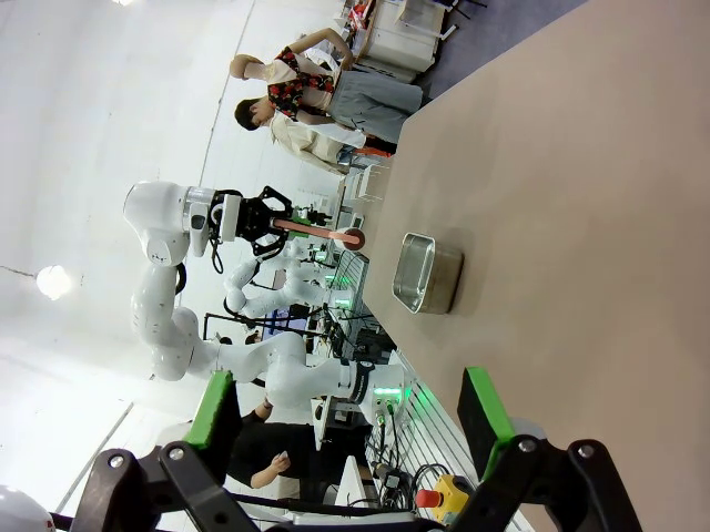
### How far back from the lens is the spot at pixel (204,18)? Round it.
That's 157 in.

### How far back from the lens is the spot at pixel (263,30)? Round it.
That's 171 in.

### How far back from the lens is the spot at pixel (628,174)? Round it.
That's 12 in.

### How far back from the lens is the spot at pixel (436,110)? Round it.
That's 36 in.

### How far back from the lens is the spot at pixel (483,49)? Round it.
That's 124 in.

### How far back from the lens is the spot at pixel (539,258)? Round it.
That's 17 in.

